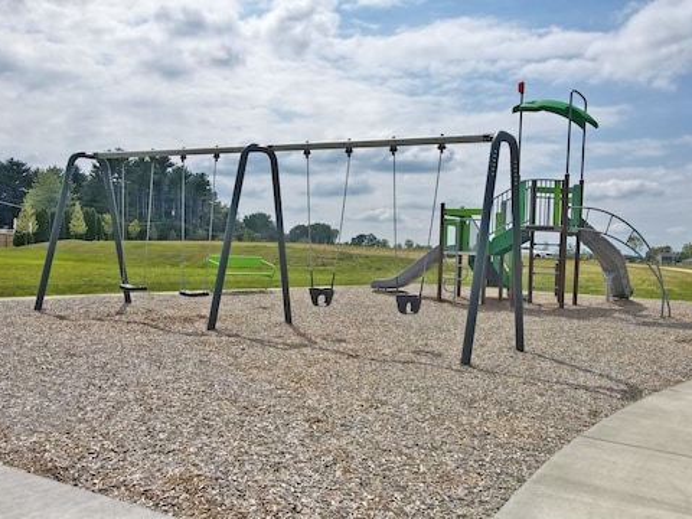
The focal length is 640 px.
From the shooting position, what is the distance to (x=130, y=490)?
3.57 metres

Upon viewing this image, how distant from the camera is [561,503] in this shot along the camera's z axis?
3416 millimetres

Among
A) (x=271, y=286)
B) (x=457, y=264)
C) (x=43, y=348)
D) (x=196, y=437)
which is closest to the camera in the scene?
(x=196, y=437)

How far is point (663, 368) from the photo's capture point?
25.1 feet

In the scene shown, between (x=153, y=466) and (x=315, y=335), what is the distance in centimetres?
587

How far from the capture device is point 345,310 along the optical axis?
521 inches

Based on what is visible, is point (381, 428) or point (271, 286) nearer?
point (381, 428)

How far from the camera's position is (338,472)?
3.85 metres

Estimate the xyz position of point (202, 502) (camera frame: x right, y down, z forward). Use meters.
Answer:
(-0.75, 1.27, 3.41)

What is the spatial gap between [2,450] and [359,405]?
2606 millimetres

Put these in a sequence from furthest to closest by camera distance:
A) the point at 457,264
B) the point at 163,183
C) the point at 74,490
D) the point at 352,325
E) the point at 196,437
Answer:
the point at 163,183 > the point at 457,264 > the point at 352,325 > the point at 196,437 > the point at 74,490

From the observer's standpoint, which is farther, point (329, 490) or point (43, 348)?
point (43, 348)

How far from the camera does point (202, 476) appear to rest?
3767 millimetres

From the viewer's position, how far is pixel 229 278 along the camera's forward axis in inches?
980

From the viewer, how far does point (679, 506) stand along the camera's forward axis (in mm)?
3390

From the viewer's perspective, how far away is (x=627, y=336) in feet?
33.6

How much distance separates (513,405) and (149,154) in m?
8.60

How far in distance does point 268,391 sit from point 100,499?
2567 millimetres

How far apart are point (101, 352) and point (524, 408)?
4924mm

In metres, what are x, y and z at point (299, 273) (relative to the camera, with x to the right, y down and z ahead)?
(-2.13, 0.63, 29.70)

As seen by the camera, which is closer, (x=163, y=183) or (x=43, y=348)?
(x=43, y=348)

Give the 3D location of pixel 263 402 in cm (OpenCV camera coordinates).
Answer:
(-70, 122, 550)

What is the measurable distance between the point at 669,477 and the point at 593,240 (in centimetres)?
1275
